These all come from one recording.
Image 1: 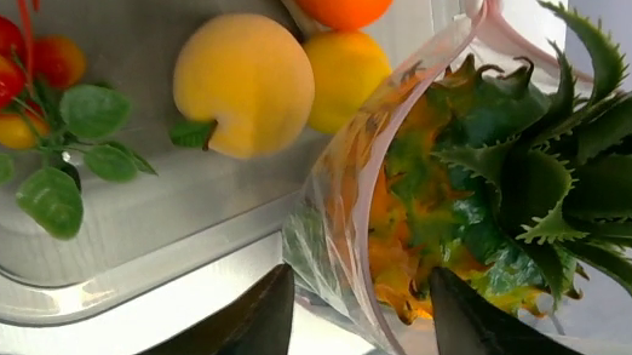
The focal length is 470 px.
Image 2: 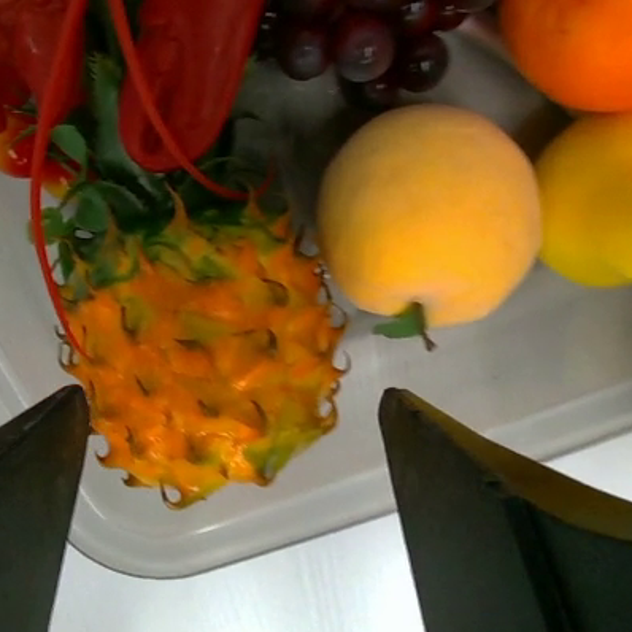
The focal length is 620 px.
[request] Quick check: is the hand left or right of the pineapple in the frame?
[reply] Right.
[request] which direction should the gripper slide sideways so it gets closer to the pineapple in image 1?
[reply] Right.
